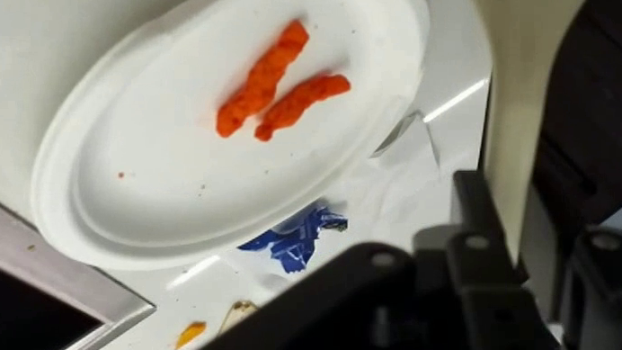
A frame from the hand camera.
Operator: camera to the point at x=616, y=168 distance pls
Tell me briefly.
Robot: Approximately 1.347 metres.
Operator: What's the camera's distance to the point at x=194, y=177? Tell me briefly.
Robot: Looks like 0.253 metres.
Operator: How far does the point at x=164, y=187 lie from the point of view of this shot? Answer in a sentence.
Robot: That's 0.247 metres.
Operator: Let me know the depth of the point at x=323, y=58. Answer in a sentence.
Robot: It's 0.238 metres away.
